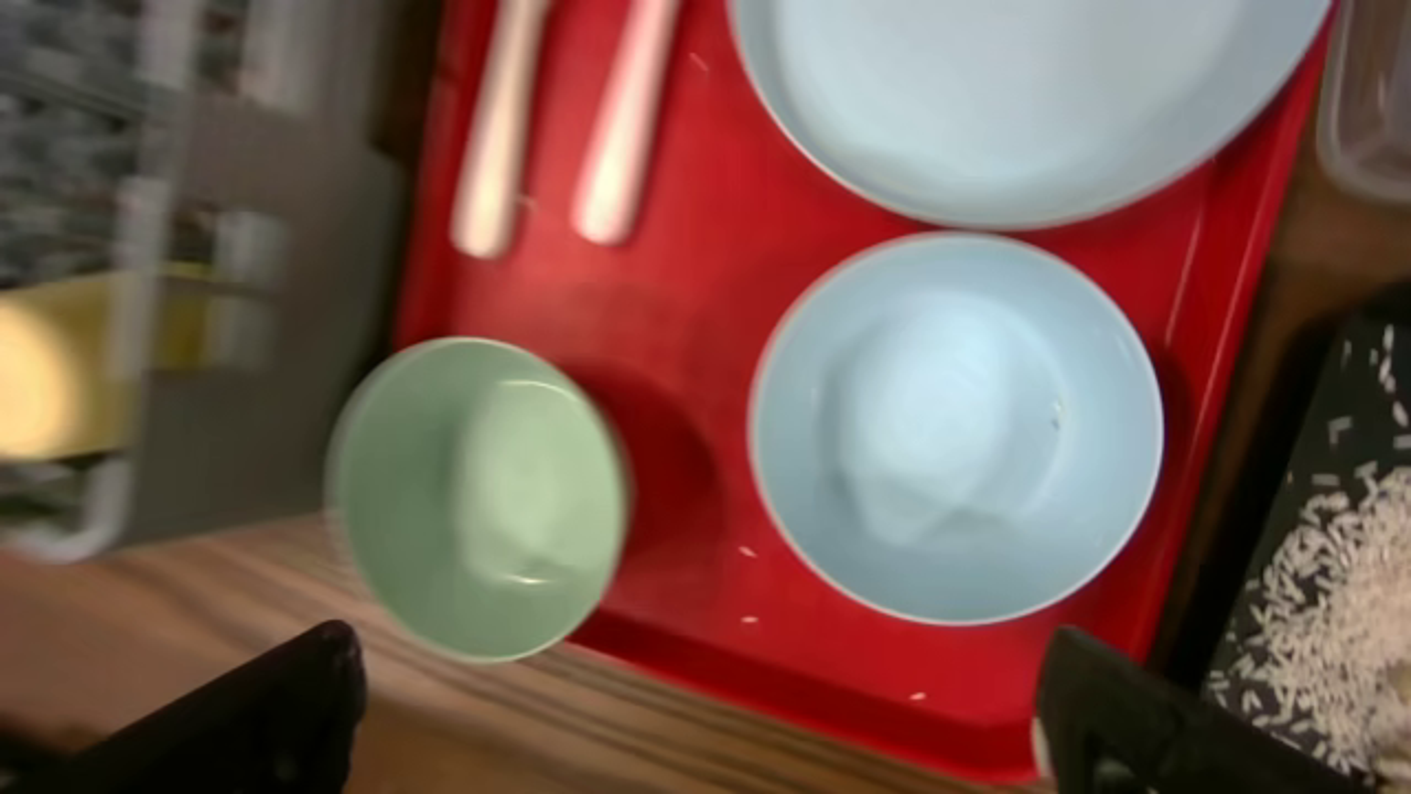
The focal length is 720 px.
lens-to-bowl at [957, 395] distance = 25.8 cm
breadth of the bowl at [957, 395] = 12.0 cm
